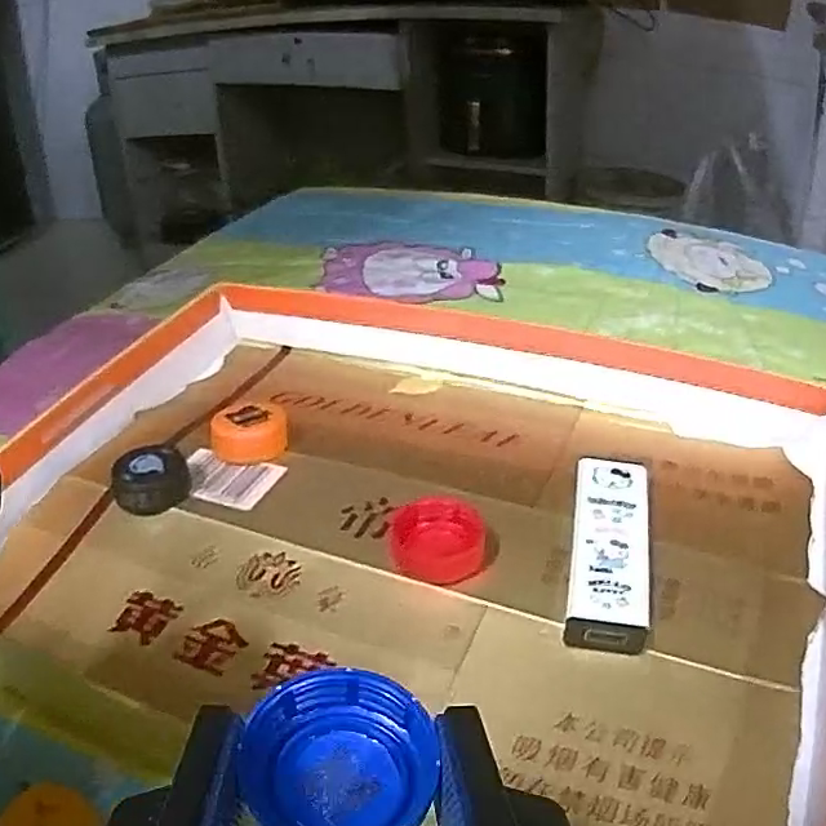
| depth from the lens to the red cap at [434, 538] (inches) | 10.1 |
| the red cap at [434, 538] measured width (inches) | 1.2 |
